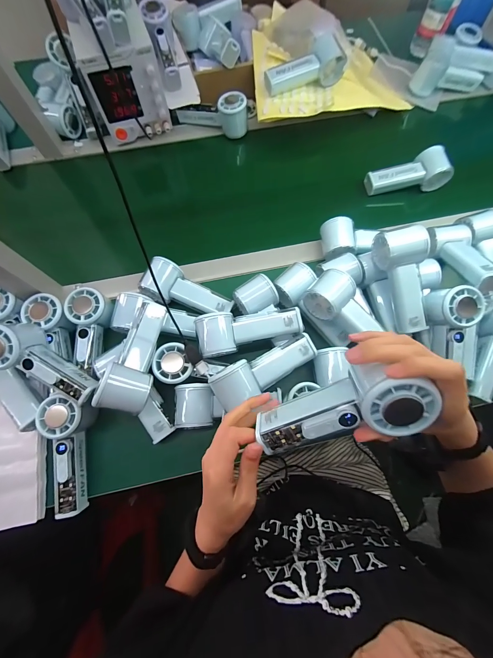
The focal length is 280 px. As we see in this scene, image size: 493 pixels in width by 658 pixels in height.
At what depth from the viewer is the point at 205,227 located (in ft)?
2.815

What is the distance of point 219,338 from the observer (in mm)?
396

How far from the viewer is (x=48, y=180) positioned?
0.893m

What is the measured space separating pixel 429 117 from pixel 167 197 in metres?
0.708

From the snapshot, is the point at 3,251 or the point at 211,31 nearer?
the point at 3,251

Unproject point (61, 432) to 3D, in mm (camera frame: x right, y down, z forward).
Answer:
(-244, 136, 367)

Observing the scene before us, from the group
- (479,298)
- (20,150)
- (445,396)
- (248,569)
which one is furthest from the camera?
(20,150)

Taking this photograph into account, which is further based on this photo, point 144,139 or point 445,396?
point 144,139

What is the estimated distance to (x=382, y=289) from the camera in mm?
441

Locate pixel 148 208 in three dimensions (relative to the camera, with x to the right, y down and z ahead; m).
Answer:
(-0.267, -0.328, 0.757)

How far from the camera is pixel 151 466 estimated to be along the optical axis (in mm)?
432

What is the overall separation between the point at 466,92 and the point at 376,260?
1.986 ft

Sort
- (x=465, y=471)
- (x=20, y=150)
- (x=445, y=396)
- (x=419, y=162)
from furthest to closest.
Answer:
(x=20, y=150)
(x=419, y=162)
(x=465, y=471)
(x=445, y=396)

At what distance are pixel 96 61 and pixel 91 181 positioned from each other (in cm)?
27.4

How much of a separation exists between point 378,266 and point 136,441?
467mm

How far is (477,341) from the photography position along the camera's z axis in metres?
0.426

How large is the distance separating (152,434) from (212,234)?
2.177ft

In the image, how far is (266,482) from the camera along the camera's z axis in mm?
525

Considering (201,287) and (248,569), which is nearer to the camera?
(248,569)

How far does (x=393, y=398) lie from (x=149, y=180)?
743 mm

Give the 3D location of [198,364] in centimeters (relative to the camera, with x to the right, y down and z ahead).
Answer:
(-6.8, 5.0, 38.9)

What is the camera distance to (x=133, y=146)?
0.603 meters

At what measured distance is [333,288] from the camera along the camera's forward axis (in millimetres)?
388
